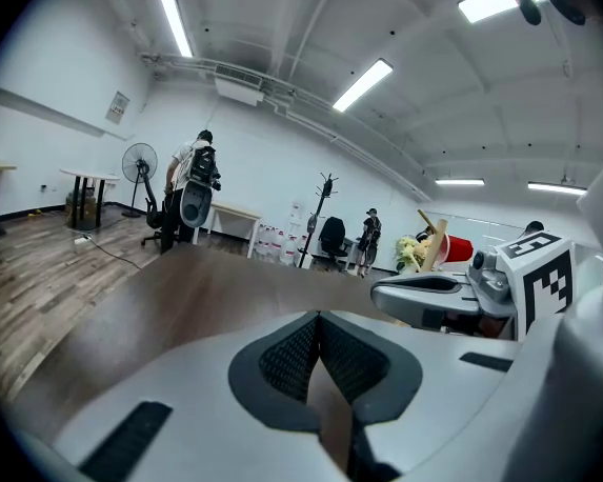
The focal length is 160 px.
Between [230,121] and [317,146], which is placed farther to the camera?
[317,146]

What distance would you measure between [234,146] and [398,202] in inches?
177.66

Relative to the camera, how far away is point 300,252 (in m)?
2.972

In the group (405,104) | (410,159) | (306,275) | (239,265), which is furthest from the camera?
(410,159)

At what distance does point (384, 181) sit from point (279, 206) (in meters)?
2.962

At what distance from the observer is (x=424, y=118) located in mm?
2046

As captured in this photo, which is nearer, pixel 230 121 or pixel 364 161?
pixel 230 121

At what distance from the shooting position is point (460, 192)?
3134 mm

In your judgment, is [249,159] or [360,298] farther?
[249,159]

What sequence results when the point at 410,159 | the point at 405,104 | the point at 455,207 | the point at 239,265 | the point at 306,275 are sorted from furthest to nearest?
the point at 455,207, the point at 410,159, the point at 405,104, the point at 306,275, the point at 239,265

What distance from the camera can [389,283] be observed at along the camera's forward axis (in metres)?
0.146

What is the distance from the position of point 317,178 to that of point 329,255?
175.9cm

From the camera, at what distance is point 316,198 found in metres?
3.437

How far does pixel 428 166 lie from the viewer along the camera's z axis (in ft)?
10.871

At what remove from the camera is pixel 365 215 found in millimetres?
3874

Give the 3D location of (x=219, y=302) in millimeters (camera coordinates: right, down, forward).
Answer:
(-193, 145, 344)

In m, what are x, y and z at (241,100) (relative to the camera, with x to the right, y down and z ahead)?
(-1.208, -2.666, 2.332)

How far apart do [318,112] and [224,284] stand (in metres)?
3.751

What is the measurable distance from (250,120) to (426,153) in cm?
441.2

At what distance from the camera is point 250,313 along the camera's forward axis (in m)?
0.349

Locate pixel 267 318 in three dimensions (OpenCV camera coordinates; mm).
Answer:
(-79, 180, 350)

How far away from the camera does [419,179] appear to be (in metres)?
3.932

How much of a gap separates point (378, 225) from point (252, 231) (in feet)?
9.037
